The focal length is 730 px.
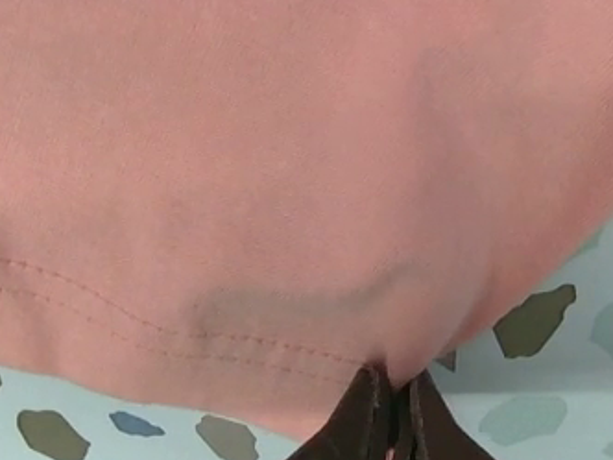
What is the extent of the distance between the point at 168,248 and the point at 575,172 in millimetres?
71

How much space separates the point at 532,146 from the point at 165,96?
58mm

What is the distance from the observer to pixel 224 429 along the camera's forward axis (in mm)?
163

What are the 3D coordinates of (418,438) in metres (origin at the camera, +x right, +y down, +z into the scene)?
(0.015, 0.029, 0.098)

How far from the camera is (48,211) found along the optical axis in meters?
0.133

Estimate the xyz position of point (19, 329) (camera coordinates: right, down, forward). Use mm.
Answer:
(-55, 19, 146)

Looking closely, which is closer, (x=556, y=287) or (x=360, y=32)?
(x=360, y=32)

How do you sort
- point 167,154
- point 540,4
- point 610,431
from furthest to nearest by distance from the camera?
point 610,431 → point 167,154 → point 540,4

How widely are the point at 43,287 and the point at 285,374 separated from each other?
4.8 cm

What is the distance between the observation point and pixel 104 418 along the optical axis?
16.6 centimetres

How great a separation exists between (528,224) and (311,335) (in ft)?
0.151

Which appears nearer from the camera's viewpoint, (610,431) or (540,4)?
(540,4)

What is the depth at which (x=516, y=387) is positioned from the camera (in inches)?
5.74

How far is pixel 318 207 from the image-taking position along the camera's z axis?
0.408ft

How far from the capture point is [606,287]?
0.129 m

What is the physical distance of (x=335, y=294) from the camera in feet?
0.434

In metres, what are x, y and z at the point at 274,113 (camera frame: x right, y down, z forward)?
(-0.005, -0.018, 0.118)

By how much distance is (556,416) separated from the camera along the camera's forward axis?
5.88 inches

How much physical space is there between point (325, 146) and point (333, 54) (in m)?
0.015

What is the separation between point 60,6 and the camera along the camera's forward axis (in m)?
0.115

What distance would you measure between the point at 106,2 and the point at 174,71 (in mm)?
13

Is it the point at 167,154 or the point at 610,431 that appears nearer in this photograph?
the point at 167,154

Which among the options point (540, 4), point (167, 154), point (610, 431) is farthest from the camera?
point (610, 431)
